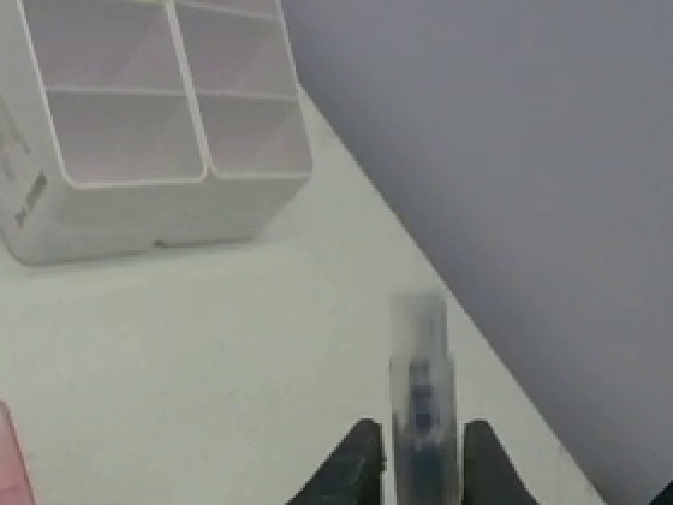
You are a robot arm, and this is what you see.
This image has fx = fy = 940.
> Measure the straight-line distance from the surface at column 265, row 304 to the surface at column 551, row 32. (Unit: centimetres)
31.8 cm
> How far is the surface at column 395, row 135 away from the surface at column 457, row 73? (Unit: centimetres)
8.4 cm
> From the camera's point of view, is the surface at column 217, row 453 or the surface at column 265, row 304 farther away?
the surface at column 265, row 304
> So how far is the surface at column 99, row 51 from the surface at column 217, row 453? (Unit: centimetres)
24.4 cm
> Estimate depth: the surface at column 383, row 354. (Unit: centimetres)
67.2 cm
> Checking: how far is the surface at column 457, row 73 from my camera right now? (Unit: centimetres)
79.9 cm
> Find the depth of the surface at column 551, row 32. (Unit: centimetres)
74.1 cm
